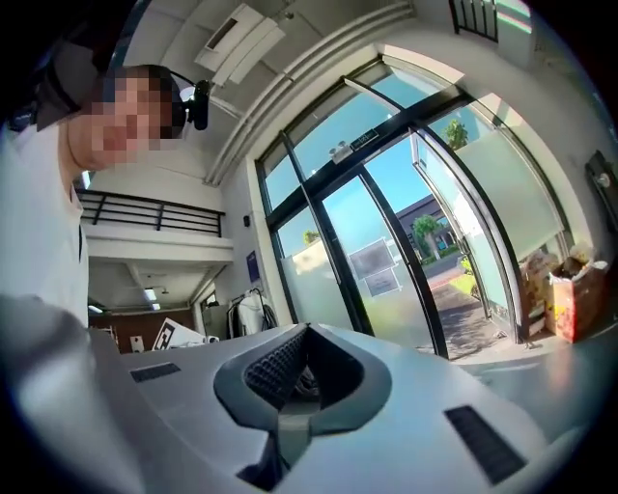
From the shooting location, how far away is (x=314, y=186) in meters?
1.867

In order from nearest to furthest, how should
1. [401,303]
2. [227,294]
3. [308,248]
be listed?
[401,303], [308,248], [227,294]

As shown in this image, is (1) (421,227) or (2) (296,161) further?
(2) (296,161)

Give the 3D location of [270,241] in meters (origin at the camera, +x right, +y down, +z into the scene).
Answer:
(-0.621, -0.155, 2.269)

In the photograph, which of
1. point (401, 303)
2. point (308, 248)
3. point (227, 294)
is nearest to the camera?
point (401, 303)

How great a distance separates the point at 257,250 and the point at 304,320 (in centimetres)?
119.3

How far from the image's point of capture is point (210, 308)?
86.96 inches

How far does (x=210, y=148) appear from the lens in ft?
7.877

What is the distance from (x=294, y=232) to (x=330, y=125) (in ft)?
6.113

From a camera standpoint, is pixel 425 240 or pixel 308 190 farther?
pixel 308 190

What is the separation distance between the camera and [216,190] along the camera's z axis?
119.29 inches

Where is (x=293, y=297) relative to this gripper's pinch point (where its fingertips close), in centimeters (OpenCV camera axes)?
(-22.6, 59.2, 185.7)

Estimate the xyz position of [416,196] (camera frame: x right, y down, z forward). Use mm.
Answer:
(1313, -679, 1488)

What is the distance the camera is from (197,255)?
2091 mm

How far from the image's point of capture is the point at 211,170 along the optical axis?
8.738 ft

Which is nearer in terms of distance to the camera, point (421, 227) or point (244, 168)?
point (421, 227)

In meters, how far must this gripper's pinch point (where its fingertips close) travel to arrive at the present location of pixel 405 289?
1.485

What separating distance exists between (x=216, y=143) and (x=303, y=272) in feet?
10.678

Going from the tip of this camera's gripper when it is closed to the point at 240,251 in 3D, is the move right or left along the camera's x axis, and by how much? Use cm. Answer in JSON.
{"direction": "left", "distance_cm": 116.1}

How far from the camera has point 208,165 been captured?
2.699 meters

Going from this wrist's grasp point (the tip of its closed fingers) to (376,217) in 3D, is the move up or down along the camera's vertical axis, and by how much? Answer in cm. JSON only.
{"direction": "up", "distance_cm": 41.7}

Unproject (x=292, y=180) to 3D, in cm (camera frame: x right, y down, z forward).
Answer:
(-28.8, -115.1, 221.9)

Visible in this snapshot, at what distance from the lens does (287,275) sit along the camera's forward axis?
81.53 inches

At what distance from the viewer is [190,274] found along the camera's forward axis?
283.3cm

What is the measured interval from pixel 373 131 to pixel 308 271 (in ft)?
6.466

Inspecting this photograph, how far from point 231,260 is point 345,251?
2099mm

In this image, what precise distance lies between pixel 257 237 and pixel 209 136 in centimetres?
252.9
